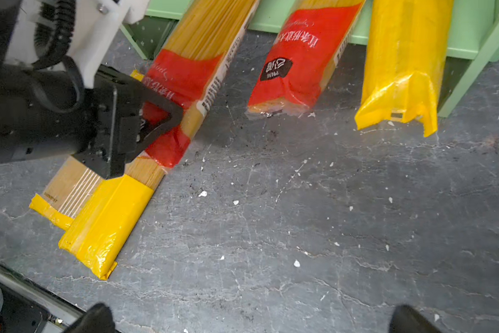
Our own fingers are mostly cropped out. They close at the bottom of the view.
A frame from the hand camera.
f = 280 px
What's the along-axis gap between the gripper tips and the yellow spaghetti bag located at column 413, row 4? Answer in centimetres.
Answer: Around 24.2 centimetres
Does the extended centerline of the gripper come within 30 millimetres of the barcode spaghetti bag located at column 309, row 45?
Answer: No
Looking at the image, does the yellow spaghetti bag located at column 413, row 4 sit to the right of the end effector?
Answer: Yes
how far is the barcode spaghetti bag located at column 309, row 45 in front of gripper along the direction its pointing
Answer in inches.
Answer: Around 9.0 inches
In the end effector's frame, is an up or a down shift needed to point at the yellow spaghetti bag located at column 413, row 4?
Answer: Up
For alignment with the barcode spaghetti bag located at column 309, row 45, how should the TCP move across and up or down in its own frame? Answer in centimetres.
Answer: 4.9 centimetres to the right; 5.3 centimetres up
